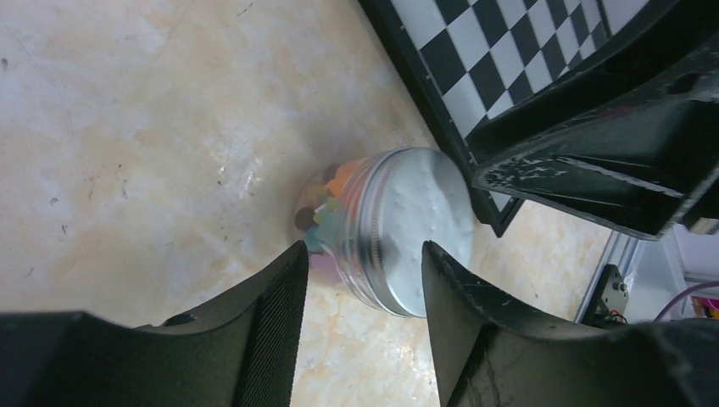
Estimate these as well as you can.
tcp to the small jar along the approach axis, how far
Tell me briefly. 2.2 centimetres more.
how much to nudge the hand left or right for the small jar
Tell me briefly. 0.7 centimetres right or so.
